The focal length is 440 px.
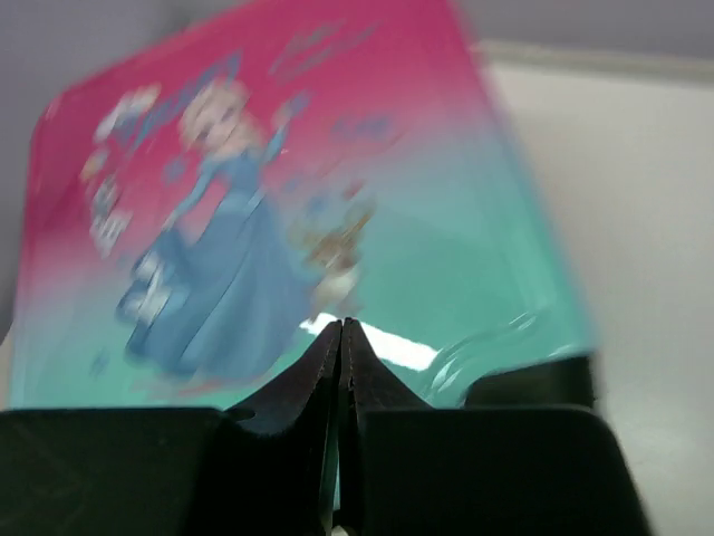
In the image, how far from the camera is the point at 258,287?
25.8cm

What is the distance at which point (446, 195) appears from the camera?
0.237 metres

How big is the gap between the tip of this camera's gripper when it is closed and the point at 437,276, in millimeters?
90

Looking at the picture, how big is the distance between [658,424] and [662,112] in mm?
300

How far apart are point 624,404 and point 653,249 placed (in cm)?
14.4

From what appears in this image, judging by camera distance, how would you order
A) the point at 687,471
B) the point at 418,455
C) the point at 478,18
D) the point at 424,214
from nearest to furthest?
the point at 418,455 < the point at 424,214 < the point at 687,471 < the point at 478,18

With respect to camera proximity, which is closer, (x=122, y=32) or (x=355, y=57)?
(x=355, y=57)

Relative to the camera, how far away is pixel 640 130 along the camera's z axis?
43.5cm

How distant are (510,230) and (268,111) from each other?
0.590 ft

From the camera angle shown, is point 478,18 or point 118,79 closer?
point 118,79

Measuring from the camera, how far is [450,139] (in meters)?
0.247

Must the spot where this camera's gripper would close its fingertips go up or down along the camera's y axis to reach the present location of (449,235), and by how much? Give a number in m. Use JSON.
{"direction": "up", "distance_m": 0.038}

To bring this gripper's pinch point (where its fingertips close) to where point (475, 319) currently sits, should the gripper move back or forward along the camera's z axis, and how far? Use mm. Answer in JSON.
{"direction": "forward", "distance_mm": 63}

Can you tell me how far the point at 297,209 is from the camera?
0.265m

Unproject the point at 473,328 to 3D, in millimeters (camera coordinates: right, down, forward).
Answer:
(55, 28, 211)

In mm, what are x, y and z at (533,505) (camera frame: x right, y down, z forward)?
(12, 16, 30)

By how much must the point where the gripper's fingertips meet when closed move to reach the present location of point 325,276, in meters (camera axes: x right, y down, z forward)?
(-0.014, -0.016, 0.097)

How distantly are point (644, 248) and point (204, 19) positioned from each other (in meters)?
0.721

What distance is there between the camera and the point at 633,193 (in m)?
0.420

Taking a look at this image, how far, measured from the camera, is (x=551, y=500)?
0.030 meters

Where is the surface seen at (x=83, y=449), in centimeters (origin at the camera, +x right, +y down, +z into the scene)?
(-2.0, 1.3, 3.2)

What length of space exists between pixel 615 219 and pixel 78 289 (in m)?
0.461

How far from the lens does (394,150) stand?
25.6 centimetres

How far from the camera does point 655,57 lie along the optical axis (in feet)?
1.487

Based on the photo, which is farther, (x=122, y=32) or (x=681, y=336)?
(x=122, y=32)

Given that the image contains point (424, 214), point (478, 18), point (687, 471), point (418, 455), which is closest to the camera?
point (418, 455)

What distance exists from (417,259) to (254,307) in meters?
0.098
